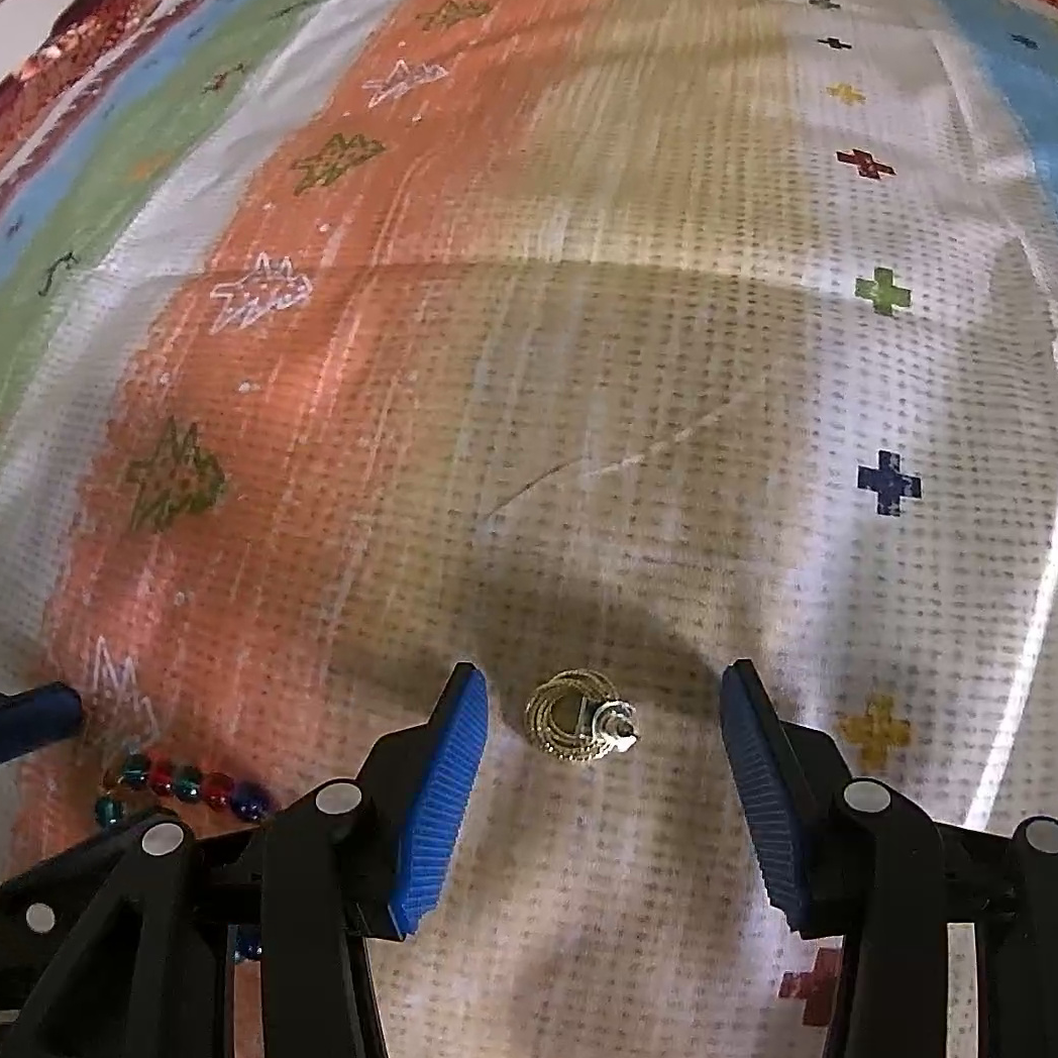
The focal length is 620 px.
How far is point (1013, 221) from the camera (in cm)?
16.0
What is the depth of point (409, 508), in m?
0.14
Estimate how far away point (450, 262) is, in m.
0.16
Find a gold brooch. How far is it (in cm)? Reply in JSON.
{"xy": [602, 726], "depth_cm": 11.8}
